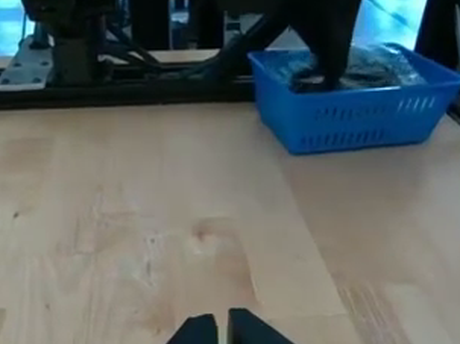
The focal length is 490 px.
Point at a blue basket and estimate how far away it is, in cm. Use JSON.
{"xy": [387, 115], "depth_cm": 39.9}
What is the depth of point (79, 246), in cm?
31.7
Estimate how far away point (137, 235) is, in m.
0.33
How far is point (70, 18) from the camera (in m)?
0.46
